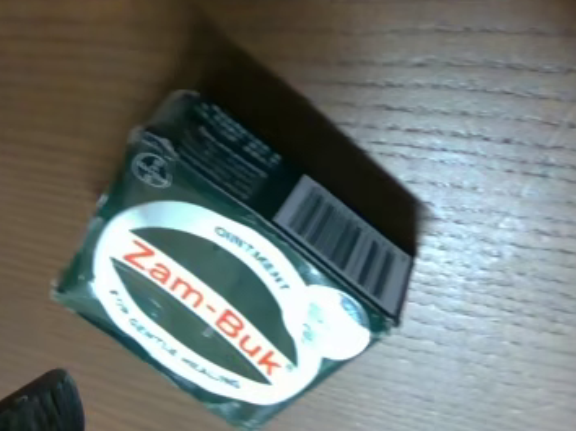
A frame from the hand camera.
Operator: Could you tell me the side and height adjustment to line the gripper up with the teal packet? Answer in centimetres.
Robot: 1.9 centimeters to the left, 1.3 centimeters up
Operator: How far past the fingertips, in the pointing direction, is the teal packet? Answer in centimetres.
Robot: 2.2 centimeters
